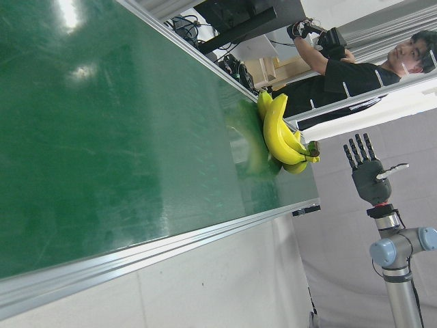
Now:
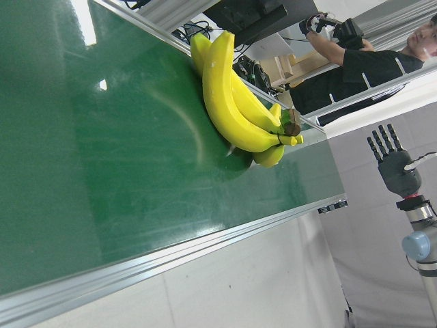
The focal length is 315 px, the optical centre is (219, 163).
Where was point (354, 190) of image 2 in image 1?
[327, 195]
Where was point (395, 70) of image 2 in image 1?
[374, 82]
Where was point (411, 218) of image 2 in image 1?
[379, 225]
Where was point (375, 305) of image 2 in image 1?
[340, 307]
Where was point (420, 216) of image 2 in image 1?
[388, 224]
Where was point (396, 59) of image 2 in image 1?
[376, 71]
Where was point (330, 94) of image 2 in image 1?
[310, 100]
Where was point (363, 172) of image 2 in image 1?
[337, 178]
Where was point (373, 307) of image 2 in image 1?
[338, 309]
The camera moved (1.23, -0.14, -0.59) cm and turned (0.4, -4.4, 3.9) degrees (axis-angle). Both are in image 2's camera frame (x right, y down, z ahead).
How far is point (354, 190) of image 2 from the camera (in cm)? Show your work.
Match in image 1: (327, 195)
Lens distortion: small
Without the rotation = (327, 195) rotated by (-0.4, 4.4, -3.9) degrees = (357, 190)
Parallax in x = 357 − 354 = 3 px, too small to triangulate
Depth by eye ≈ 145.0 cm
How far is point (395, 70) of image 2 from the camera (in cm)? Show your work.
Match in image 1: (374, 82)
Lens distortion: small
Without the rotation = (374, 82) rotated by (-0.4, 4.4, -3.9) degrees = (399, 69)
Parallax in x = 399 − 395 = 4 px, too small to triangulate
Depth by eye ≈ 153.4 cm
